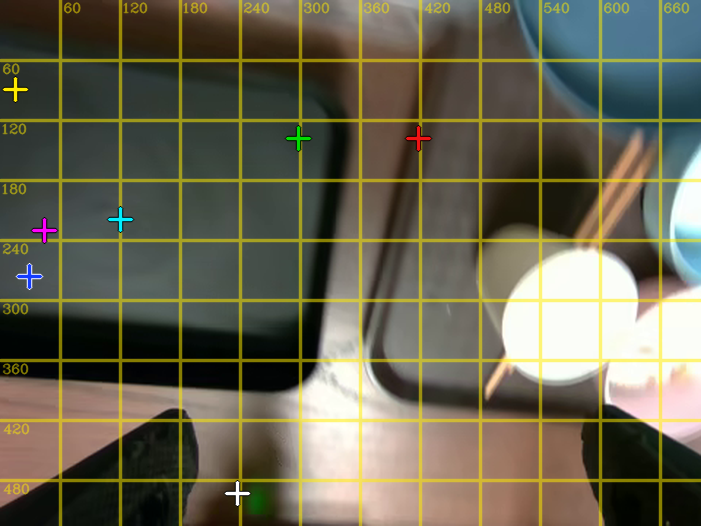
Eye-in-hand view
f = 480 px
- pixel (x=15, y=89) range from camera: 271 millimeters
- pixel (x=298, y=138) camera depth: 289 millimeters
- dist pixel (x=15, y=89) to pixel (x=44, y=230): 79 millimeters
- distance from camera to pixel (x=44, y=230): 297 millimeters
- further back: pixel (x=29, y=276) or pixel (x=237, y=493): pixel (x=237, y=493)
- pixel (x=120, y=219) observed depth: 298 millimeters
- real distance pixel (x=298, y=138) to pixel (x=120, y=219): 119 millimeters
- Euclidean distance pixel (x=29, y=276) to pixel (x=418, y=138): 255 millimeters
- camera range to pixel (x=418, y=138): 293 millimeters
